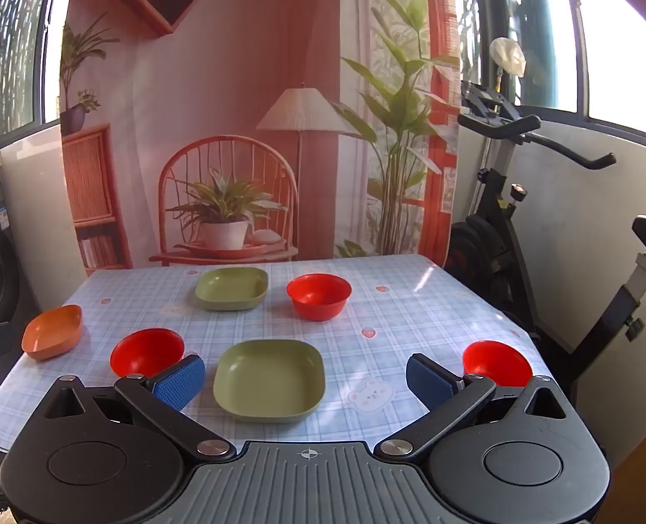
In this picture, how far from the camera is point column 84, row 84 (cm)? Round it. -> 61
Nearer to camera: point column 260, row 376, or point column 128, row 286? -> point column 260, row 376
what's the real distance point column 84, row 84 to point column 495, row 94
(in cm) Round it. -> 136
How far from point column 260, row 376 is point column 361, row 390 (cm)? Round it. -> 15
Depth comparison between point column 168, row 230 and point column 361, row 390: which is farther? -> point column 168, row 230
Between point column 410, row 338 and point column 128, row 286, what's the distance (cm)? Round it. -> 64
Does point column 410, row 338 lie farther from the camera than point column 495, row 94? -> no
